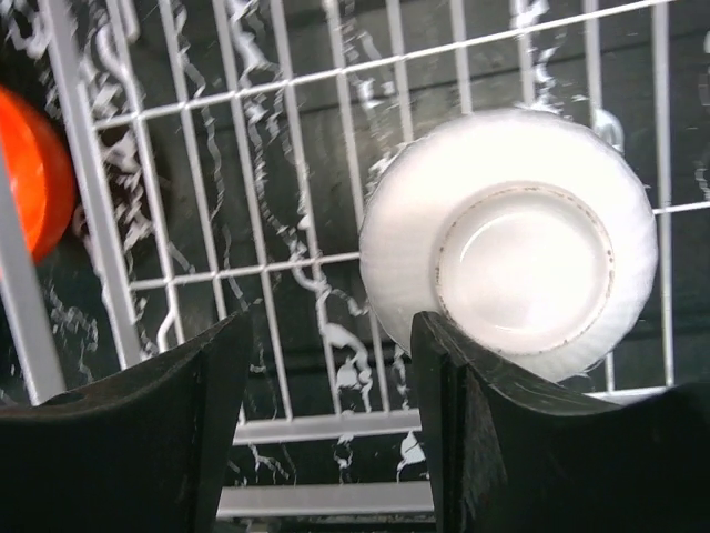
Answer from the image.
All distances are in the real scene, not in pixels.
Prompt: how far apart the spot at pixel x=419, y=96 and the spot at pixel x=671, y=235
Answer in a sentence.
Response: The estimated distance from the spot at pixel x=671, y=235 to the spot at pixel x=419, y=96 is 15.1 centimeters.

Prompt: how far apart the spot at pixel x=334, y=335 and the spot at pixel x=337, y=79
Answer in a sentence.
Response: The estimated distance from the spot at pixel x=337, y=79 to the spot at pixel x=334, y=335 is 14.7 centimeters.

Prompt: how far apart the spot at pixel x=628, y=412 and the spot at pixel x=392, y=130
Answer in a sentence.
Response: The estimated distance from the spot at pixel x=392, y=130 to the spot at pixel x=628, y=412 is 21.7 centimeters.

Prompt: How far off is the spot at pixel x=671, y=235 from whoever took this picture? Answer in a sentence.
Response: As far as I can tell, the spot at pixel x=671, y=235 is 22.6 centimeters from the camera.

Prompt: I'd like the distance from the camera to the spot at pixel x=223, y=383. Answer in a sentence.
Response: The distance between the camera and the spot at pixel x=223, y=383 comes out to 11.7 centimeters.

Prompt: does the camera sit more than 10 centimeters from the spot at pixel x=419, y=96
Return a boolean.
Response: true

